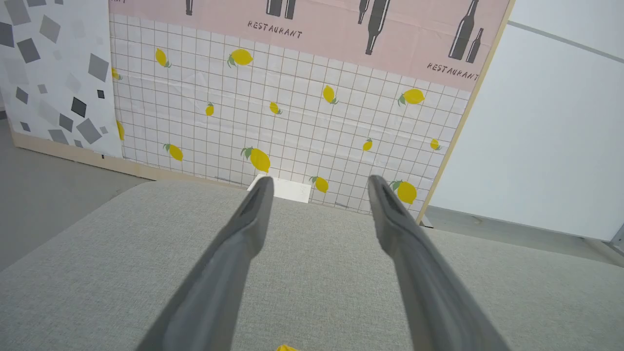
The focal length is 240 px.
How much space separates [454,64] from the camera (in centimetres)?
77.6

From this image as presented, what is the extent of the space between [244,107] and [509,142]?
1147mm

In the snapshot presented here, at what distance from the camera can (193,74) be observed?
848mm

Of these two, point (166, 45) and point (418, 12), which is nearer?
point (418, 12)

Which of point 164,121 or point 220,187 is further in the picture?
point 164,121

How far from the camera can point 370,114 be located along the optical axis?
2.814 feet

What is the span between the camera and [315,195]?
100.9 centimetres

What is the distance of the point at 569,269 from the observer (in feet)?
1.350

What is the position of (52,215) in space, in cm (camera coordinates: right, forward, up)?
(-89.0, 77.7, -16.9)

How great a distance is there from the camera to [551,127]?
99.4 cm

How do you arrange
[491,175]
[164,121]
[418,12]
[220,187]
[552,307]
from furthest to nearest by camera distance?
[491,175], [164,121], [418,12], [220,187], [552,307]

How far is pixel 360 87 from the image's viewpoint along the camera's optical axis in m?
0.825

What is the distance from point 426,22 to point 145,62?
96.8cm

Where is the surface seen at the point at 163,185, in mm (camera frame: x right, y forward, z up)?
(-273, 438, -34)

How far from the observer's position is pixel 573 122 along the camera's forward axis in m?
0.976

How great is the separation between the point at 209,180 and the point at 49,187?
24.42 inches
